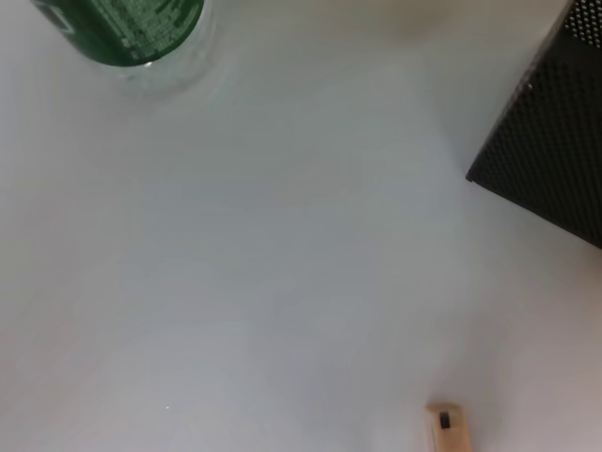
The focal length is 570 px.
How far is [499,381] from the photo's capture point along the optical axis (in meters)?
0.21

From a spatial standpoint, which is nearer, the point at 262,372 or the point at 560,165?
the point at 560,165

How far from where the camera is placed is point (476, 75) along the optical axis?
0.24 meters

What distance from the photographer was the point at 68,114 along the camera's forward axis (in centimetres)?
24.9

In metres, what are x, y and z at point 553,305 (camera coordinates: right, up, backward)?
(0.093, -0.029, -0.216)

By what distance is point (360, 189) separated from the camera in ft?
0.76

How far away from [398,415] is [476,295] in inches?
2.13

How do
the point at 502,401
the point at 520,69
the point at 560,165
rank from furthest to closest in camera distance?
the point at 520,69 → the point at 502,401 → the point at 560,165

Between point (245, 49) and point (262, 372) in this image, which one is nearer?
point (262, 372)

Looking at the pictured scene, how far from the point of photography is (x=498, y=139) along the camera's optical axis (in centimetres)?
18.2

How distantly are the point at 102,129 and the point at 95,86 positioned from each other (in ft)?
0.07

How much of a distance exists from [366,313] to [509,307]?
0.177ft

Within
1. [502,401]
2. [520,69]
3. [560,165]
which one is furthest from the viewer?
[520,69]

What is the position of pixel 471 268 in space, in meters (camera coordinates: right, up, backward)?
(0.064, -0.016, -0.221)

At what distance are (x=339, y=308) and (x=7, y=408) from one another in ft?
0.44

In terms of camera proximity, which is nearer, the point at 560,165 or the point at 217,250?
the point at 560,165

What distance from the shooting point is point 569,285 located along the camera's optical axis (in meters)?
0.22

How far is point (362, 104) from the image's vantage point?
0.24 m

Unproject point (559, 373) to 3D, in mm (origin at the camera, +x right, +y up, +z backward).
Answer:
(92, -54, -211)

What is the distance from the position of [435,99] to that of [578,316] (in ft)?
0.33

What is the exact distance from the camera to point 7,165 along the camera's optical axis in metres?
0.25

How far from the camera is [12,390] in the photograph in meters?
0.23
